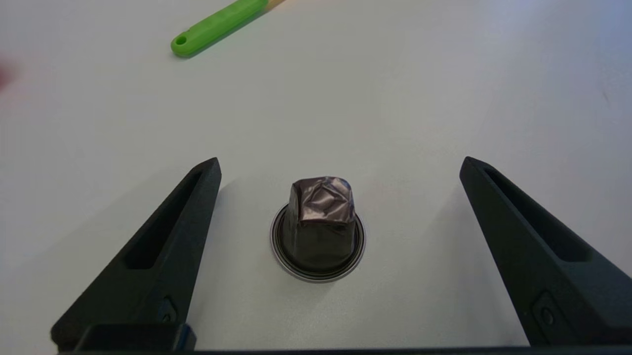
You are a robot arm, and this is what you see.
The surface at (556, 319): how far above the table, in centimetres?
roughly 4.0 centimeters

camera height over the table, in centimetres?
roughly 11.4 centimeters

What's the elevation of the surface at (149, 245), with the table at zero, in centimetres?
roughly 3.7 centimeters

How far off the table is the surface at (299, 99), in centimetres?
roughly 0.0 centimeters

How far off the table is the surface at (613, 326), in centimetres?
roughly 5.1 centimeters

